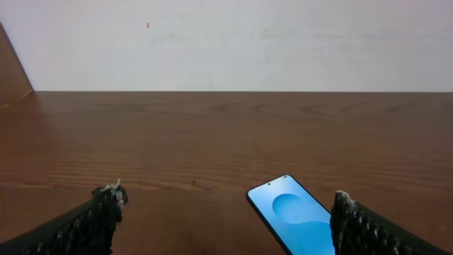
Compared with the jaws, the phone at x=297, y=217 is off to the right.
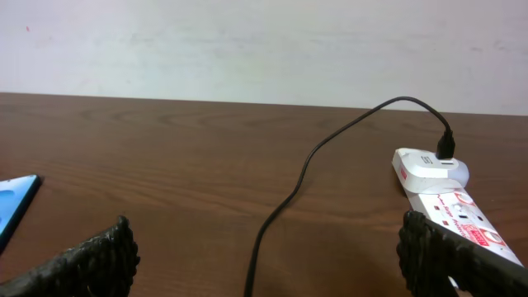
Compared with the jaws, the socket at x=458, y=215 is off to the right.
